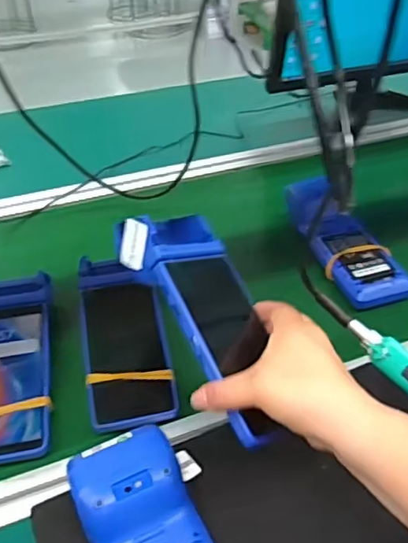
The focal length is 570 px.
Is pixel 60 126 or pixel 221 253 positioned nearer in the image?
pixel 221 253

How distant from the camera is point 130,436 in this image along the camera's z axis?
0.468 meters

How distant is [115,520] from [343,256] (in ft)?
1.341

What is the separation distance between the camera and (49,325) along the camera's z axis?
594 millimetres

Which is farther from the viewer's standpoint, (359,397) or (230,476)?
(230,476)

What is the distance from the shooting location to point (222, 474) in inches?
19.56

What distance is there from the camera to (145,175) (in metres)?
0.812

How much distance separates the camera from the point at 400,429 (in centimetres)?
37.1

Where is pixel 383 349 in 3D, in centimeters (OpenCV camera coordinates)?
(15.4, 6.6, 48.2)

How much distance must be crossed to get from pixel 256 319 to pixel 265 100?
561 millimetres

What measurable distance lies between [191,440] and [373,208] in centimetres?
117.7

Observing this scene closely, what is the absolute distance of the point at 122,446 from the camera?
45.8 cm

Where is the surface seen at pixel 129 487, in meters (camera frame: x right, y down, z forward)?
(-0.055, 0.161, 0.434)

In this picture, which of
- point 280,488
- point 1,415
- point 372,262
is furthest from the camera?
point 372,262

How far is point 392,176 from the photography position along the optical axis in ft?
4.885

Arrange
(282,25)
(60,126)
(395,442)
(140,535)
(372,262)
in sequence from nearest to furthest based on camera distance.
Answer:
(395,442) → (140,535) → (372,262) → (282,25) → (60,126)

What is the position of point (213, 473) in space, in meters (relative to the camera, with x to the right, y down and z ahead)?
(0.008, 0.174, 0.498)

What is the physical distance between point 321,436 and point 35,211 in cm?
57.1

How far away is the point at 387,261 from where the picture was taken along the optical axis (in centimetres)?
68.2

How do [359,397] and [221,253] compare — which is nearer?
[359,397]

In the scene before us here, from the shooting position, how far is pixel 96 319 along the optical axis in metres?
1.010

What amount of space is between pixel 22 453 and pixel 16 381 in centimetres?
6.9

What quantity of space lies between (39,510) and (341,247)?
1.506 feet
